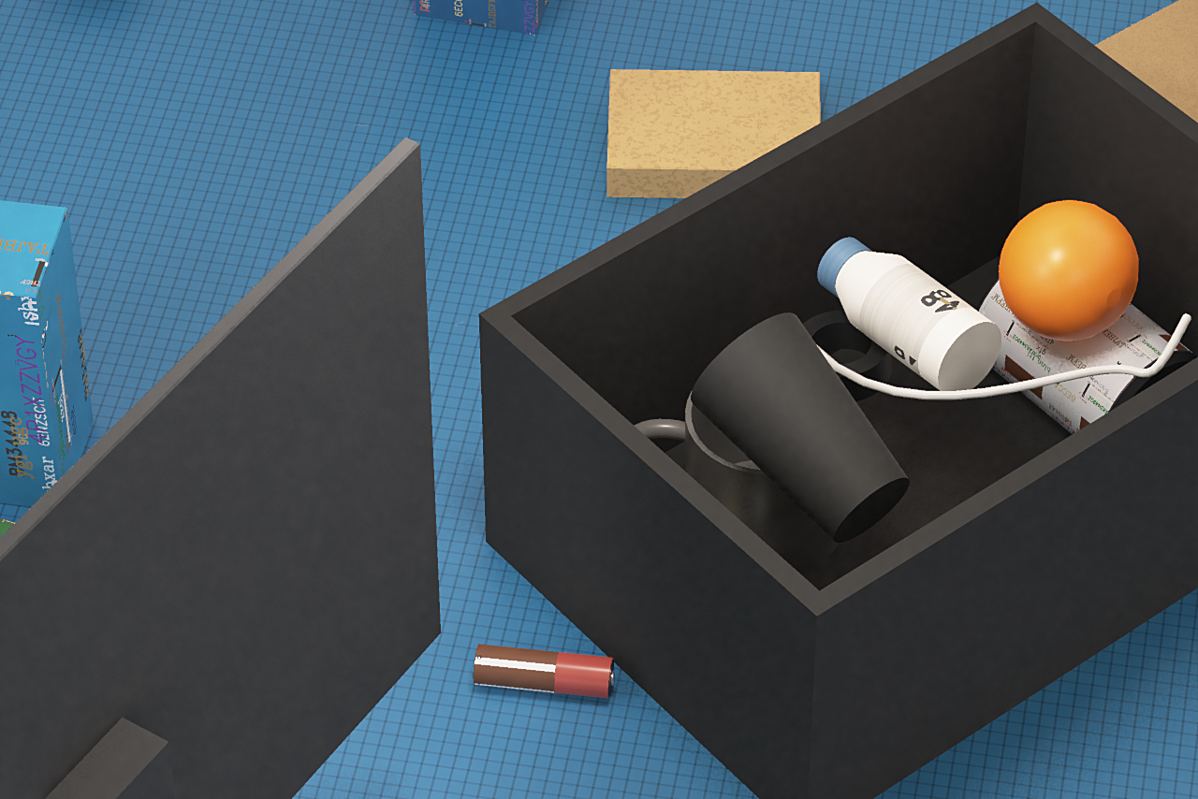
As the crow flies, the box located at column 699, row 125 to the bottle located at column 911, row 315 is 0.3m.
The real-world distance between the battery located at column 544, row 671 and the spot at column 1152, row 128 is approximately 0.4m.
The spot at column 929, row 141 lies at a distance from the spot at column 236, row 729 of about 0.6m.
In this image, the depth of the box located at column 699, row 125 is roughly 2.6m.
Measured from the camera, the battery located at column 544, row 671 is 2.3m away.
The estimated depth of the bottle located at column 911, row 315 from the camera is 2.3m.
